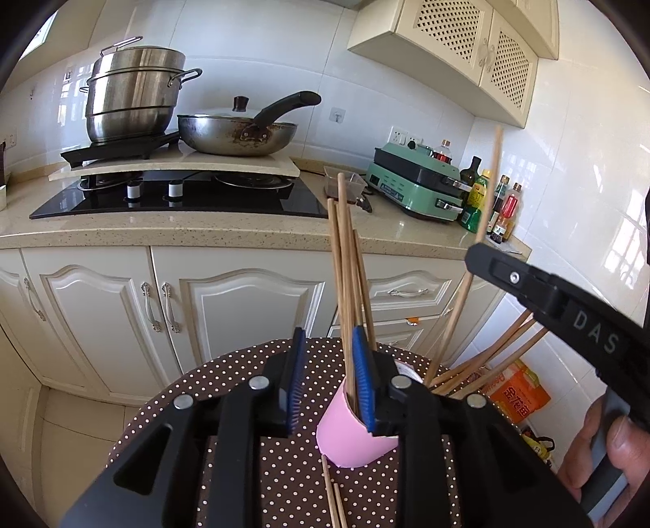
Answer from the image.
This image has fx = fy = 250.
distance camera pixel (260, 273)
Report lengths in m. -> Close to 0.464 m.
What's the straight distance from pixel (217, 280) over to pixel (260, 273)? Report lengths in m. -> Looks like 0.085 m.
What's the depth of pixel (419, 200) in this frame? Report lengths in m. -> The depth is 0.649 m.
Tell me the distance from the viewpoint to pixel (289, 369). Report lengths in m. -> That's 0.089 m.
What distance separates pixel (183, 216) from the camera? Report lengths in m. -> It's 0.383 m away.
